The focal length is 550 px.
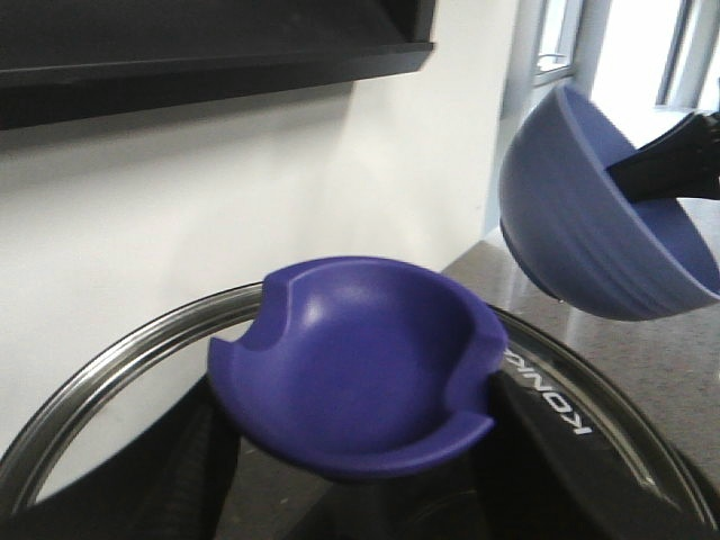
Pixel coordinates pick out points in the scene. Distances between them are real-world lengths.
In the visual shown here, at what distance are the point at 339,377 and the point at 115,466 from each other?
52 mm

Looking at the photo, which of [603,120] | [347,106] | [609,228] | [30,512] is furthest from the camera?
[347,106]

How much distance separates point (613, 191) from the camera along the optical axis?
0.27m

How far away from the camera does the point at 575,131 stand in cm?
27.6

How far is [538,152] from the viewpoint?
29.5 cm

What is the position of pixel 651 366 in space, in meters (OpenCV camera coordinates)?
(0.310, 0.126, 0.597)

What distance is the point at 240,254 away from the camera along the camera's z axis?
1.419 ft

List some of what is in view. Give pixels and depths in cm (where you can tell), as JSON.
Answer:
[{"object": "bowl", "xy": [596, 225], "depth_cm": 27.3}, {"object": "glass lid", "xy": [102, 372]}, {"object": "window", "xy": [630, 57]}]

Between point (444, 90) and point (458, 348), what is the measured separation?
0.57 meters

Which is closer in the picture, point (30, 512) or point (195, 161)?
point (30, 512)

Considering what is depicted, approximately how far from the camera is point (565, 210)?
282 millimetres

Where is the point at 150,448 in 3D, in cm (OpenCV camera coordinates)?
(-3.0, 2.8, 7.9)

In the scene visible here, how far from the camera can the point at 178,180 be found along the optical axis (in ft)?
1.20

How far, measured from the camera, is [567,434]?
8.7cm

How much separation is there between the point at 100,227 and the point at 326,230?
0.23m

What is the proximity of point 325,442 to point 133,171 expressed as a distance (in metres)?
0.28

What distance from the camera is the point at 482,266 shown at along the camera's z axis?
0.80 meters

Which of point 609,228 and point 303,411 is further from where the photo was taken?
point 609,228
